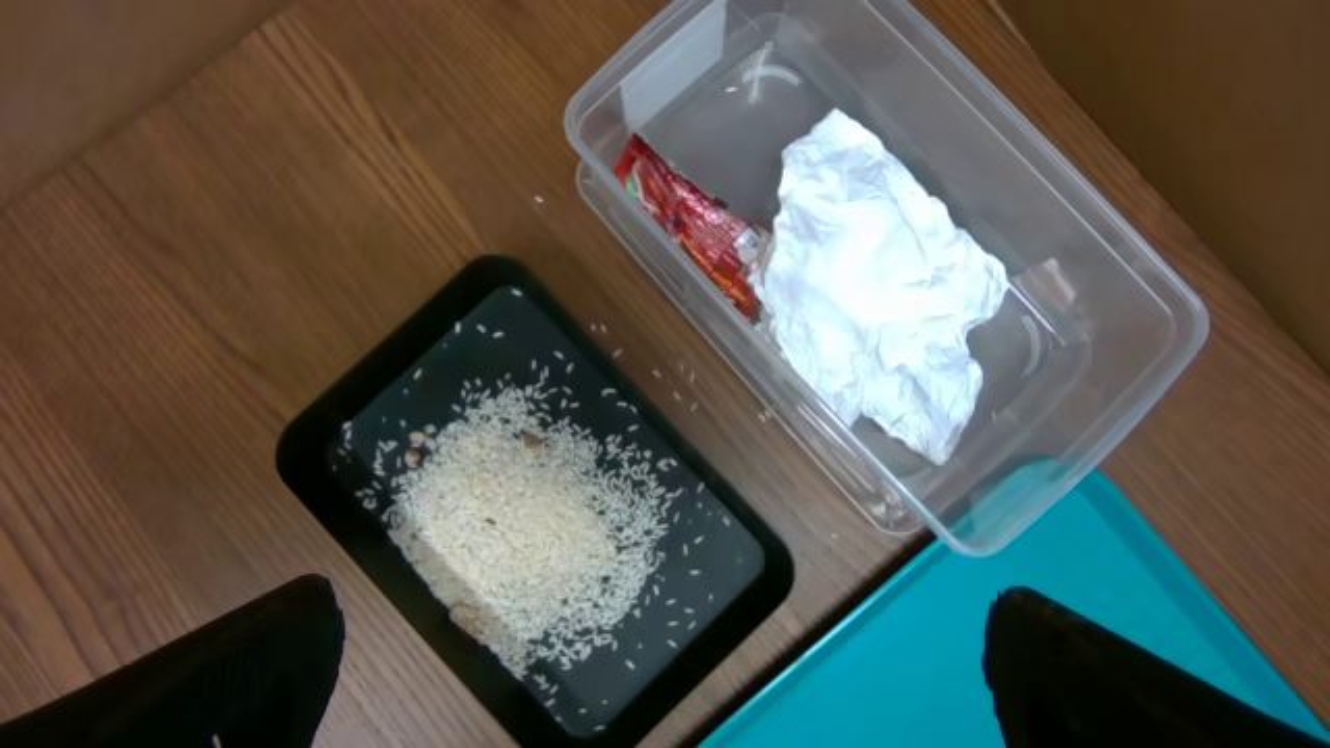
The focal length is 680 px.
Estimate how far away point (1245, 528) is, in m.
0.441
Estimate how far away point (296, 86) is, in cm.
45.1
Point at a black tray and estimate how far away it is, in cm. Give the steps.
Position in the image: (722, 582)
Edges: (375, 349), (691, 686)
Size in the image = sqrt((691 - 375)**2 + (686 - 349)**2) = 462 px
True size ~ 28.8 cm
Depth = focal length * true size / size in the image = 680 * 28.8 / 462 = 42.4 cm
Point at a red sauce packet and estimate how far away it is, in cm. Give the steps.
Position in the image: (713, 235)
Edges: (677, 244), (720, 202)
Size in the image = sqrt((720 - 677)**2 + (244 - 202)**2) = 60 px
True size ~ 3.9 cm
Depth = focal length * true size / size in the image = 680 * 3.9 / 60 = 44.2 cm
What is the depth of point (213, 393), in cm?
42.7
